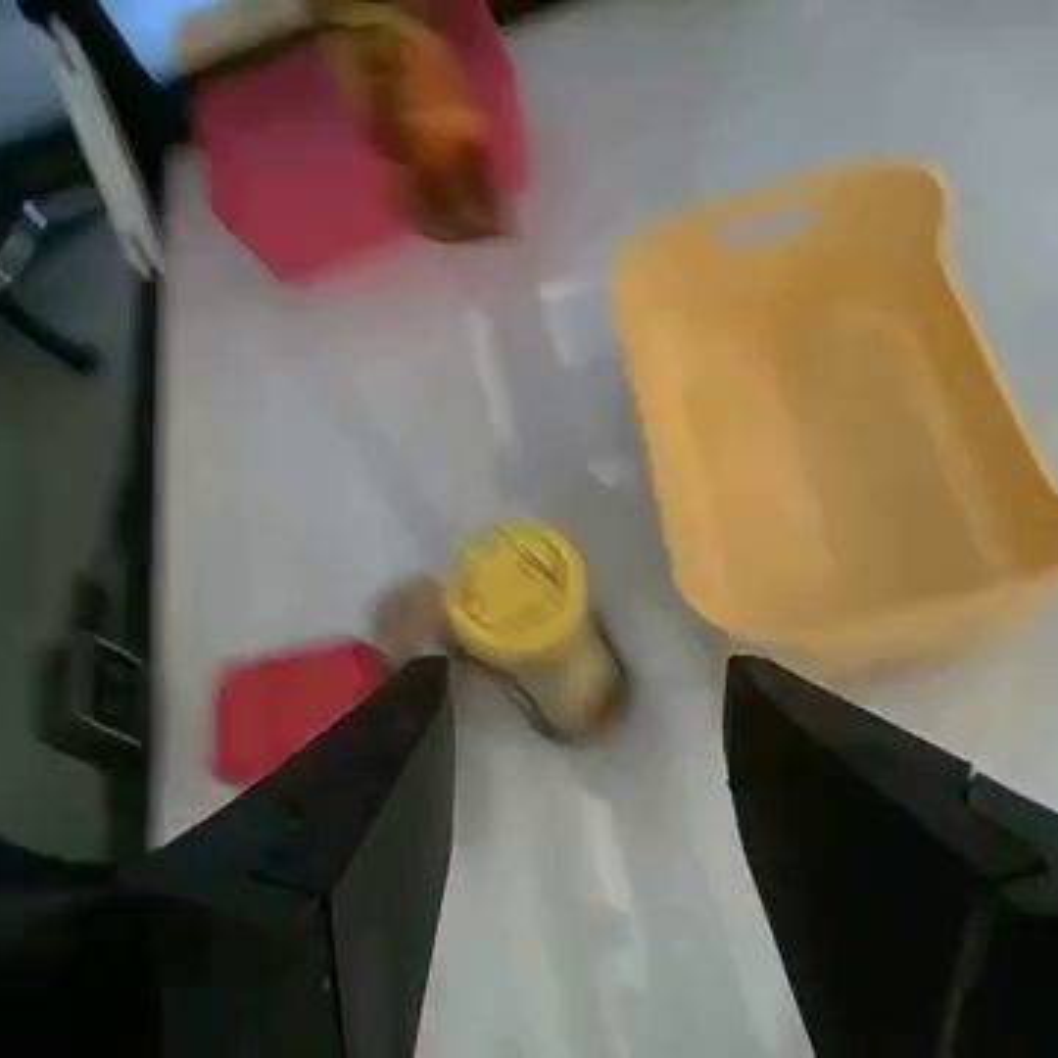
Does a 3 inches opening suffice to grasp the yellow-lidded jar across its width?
Yes
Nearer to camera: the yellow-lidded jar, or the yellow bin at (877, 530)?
The yellow-lidded jar, by the look of it.
